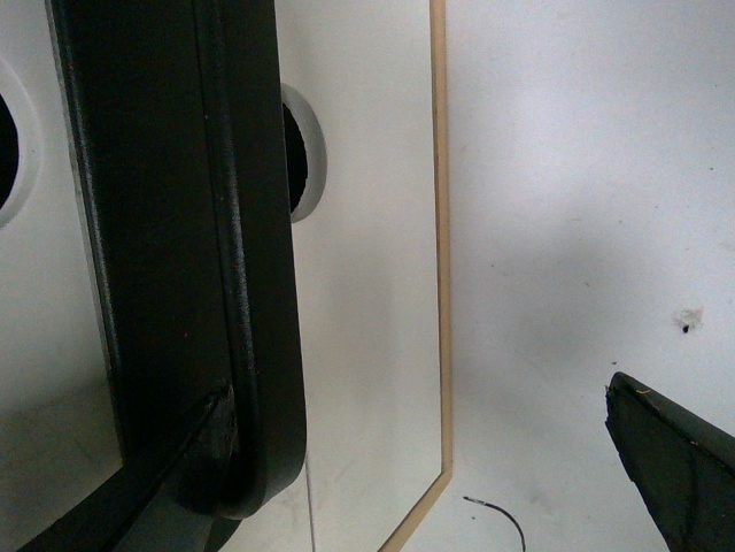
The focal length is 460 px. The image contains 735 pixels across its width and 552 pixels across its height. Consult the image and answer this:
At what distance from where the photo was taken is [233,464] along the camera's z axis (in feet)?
0.30

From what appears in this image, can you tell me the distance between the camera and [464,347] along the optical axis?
0.790 feet

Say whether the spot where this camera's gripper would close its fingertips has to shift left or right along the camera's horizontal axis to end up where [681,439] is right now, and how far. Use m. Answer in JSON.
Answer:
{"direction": "right", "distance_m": 0.046}

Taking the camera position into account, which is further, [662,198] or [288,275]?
[662,198]

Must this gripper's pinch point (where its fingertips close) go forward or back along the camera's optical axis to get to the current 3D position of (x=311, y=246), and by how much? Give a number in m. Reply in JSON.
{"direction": "forward", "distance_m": 0.044}

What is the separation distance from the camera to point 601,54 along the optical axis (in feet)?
0.60

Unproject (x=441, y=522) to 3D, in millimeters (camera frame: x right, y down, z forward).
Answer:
(44, 143, 272)

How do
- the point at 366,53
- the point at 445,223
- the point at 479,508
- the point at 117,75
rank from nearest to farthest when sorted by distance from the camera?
the point at 117,75 < the point at 366,53 < the point at 445,223 < the point at 479,508

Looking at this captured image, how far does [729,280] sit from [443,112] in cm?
13.7

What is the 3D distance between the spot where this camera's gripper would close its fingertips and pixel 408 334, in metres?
0.10

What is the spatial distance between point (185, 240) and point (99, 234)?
15 mm

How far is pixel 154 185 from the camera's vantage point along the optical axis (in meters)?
0.09

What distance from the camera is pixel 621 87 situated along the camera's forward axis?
18.0cm

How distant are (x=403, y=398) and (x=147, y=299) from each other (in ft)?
0.45

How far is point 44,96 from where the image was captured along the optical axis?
81 millimetres

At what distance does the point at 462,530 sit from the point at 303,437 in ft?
0.69

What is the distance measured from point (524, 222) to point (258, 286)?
16.0 centimetres

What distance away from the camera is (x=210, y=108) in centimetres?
7.8

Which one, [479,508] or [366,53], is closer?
[366,53]

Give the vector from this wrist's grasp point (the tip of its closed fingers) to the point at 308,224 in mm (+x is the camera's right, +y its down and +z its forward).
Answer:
(-27, -39, 42)

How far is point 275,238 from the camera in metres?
0.09

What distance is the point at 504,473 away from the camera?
0.793ft

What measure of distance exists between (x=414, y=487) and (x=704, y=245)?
161 mm

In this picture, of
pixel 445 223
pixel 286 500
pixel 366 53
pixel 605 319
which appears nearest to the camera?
pixel 286 500

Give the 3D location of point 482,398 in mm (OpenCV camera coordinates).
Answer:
(61, 61, 241)

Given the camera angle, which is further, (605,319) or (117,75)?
(605,319)

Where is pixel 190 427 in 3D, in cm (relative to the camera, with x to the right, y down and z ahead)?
(-3.2, 2.6, 8.2)
